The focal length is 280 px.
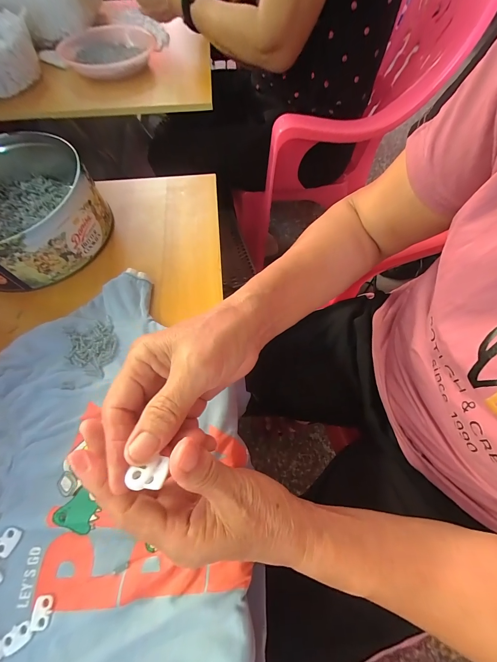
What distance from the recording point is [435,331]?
9.69 inches

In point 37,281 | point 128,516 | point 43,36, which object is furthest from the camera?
point 43,36

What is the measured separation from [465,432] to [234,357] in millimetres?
209

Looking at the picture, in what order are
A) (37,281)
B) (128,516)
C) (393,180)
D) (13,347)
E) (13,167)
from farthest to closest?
(13,167) → (37,281) → (13,347) → (393,180) → (128,516)

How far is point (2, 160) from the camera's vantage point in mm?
390

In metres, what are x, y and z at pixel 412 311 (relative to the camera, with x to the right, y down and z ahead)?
(0.187, -0.022, 0.322)

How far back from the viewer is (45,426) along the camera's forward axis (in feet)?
0.855

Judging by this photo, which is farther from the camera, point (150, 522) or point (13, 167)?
point (13, 167)

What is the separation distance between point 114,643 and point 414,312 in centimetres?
38.4

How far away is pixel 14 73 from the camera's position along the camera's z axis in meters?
0.540

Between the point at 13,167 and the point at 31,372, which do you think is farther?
the point at 13,167

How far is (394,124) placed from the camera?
57.5 cm

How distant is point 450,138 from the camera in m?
0.206

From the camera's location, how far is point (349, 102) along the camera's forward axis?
58.6 cm

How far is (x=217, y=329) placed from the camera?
19.1 cm

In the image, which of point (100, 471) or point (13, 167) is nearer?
point (100, 471)

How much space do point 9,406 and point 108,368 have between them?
0.304 ft

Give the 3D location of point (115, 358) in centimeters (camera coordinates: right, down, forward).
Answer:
(-13.7, 2.9, 29.3)

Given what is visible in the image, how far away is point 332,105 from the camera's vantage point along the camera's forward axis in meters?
0.580

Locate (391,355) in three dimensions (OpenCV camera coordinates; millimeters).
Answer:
(181, 31, 356)

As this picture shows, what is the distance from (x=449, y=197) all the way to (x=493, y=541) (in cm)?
27.8

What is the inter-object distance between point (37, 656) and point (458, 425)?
1.175 feet

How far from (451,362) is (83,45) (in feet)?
3.151
